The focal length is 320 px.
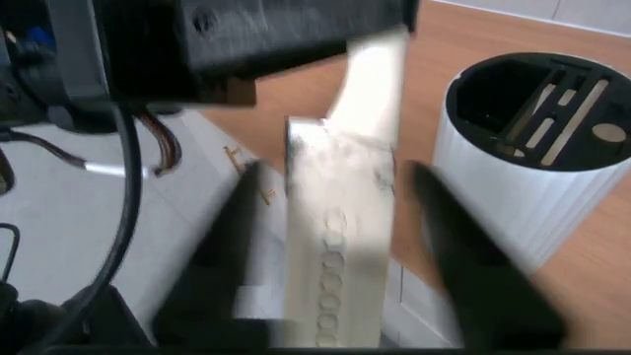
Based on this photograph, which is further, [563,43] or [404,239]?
[563,43]

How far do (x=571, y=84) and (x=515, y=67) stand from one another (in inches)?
1.77

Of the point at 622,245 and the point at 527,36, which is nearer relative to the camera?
the point at 622,245

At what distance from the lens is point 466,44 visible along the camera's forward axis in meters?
0.642

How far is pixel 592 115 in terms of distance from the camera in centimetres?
24.4

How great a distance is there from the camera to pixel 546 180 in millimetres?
228

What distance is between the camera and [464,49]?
63.3cm

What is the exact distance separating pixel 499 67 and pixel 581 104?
0.230 feet

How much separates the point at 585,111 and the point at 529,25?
52.1 centimetres

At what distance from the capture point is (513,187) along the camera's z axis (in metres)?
0.242

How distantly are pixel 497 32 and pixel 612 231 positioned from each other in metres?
0.462

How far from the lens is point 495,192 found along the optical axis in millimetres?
253

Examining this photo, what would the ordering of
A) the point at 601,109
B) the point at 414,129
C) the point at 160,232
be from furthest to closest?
1. the point at 160,232
2. the point at 414,129
3. the point at 601,109

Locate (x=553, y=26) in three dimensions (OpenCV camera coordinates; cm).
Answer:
(46.8, -29.5, 62.5)

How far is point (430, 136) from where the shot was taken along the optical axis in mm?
499

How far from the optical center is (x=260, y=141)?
0.582 metres

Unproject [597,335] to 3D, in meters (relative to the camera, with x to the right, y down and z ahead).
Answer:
(0.267, 0.150, 0.301)

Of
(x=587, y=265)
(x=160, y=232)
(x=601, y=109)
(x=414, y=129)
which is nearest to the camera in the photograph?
(x=601, y=109)

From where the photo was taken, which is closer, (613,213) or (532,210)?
(532,210)

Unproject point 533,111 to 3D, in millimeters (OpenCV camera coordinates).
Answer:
(180, -53, 263)

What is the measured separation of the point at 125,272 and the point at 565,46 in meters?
1.360

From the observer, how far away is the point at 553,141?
0.796 ft

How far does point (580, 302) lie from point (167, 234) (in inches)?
45.96
